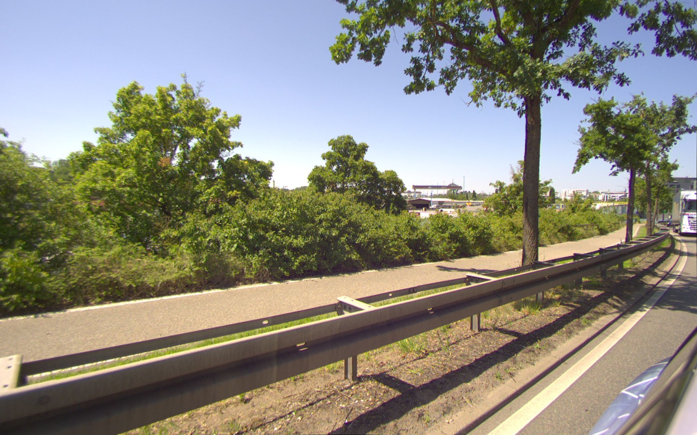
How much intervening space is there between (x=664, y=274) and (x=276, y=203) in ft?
31.5

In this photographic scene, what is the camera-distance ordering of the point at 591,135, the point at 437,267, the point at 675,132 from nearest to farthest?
1. the point at 437,267
2. the point at 591,135
3. the point at 675,132

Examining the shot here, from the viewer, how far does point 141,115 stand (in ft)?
24.6

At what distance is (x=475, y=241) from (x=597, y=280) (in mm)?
4653

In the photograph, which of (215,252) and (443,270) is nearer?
(215,252)

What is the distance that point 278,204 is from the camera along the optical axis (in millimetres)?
7224

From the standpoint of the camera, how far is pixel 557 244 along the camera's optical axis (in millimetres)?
16248

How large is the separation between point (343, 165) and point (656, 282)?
11.8m

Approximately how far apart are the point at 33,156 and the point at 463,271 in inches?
334

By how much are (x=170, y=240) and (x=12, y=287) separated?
2266mm

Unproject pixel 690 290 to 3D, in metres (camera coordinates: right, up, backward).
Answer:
(7.07, -1.51, -7.36)

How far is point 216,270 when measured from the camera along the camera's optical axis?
232 inches

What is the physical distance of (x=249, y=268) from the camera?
6329 mm

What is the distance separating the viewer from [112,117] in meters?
8.68

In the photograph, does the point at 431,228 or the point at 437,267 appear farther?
the point at 431,228

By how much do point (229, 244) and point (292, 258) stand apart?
118 centimetres

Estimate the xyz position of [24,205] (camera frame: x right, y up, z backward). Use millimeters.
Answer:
(-4657, 114, -5263)

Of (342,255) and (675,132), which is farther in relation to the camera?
(675,132)

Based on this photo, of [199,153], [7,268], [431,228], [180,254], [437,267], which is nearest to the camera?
[7,268]

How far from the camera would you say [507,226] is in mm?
14339

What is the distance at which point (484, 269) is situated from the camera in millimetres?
8665

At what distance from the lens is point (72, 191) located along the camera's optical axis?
554 cm

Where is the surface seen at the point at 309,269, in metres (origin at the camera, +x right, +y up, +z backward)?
(-0.68, -1.09, -7.22)
